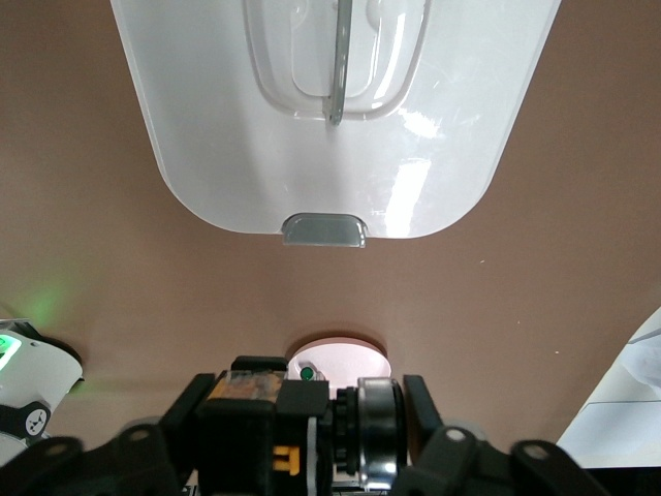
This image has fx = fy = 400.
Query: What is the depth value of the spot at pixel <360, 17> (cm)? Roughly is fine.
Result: approx. 21 centimetres
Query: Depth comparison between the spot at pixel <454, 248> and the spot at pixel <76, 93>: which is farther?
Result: the spot at pixel <454, 248>
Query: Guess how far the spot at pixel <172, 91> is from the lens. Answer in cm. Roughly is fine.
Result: approx. 24 centimetres
